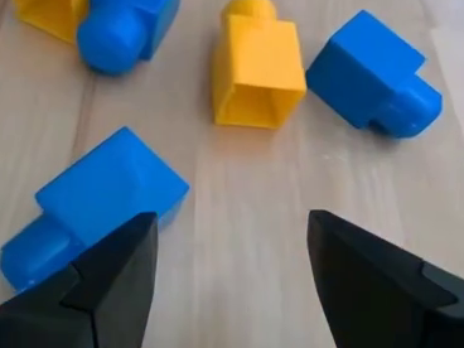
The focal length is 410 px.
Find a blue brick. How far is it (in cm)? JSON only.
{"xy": [95, 212], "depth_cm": 12.5}
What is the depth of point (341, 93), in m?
0.193
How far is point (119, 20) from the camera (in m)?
0.165
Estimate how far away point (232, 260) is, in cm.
15.8
